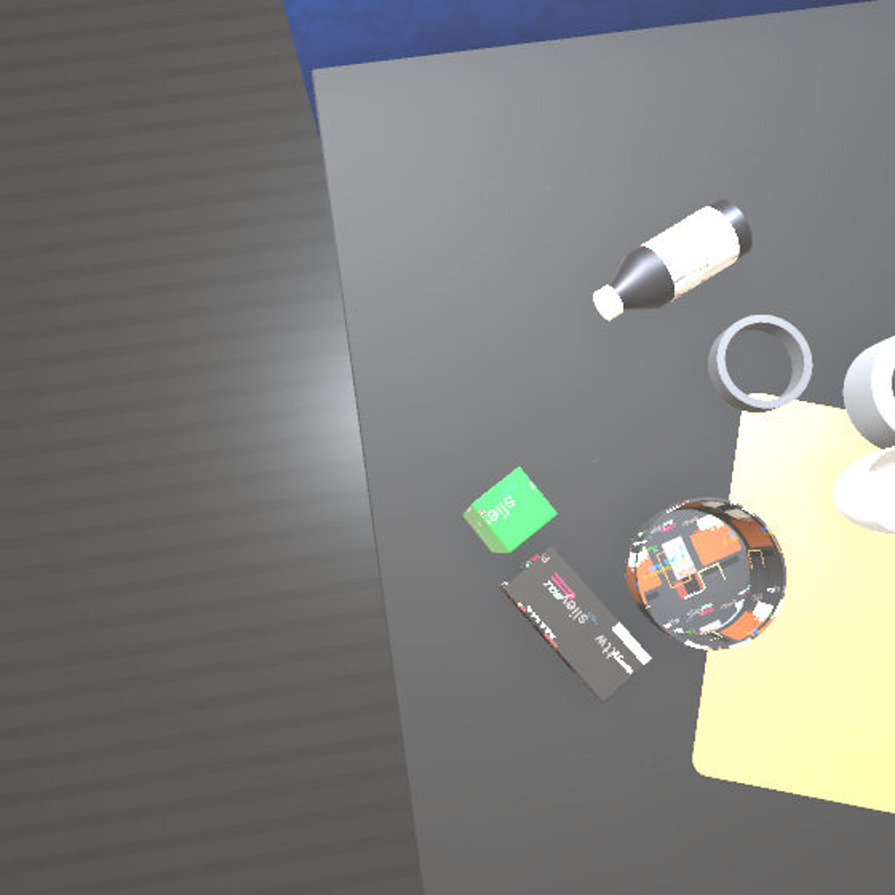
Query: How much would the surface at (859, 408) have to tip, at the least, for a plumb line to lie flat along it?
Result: about 0 deg
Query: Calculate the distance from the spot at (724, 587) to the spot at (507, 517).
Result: about 28 centimeters
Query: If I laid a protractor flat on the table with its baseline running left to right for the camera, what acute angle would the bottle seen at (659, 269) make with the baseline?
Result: about 32 deg
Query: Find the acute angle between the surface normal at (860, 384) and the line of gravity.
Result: about 90 deg
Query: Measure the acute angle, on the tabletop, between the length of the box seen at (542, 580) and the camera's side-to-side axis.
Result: about 49 deg
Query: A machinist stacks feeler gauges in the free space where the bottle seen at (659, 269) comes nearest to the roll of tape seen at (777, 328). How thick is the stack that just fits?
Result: about 5 centimeters
